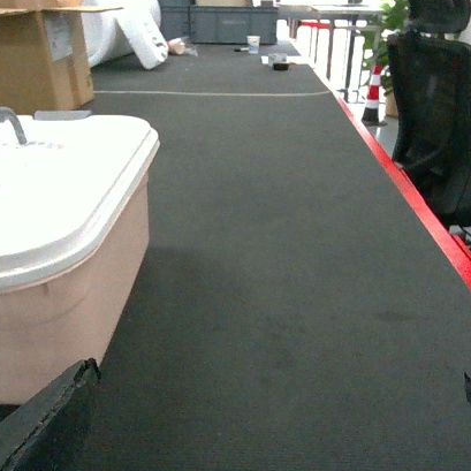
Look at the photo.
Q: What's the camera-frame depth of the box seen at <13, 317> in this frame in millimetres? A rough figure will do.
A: 290
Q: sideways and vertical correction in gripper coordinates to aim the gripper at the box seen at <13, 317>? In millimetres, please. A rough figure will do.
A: left by 154; down by 101
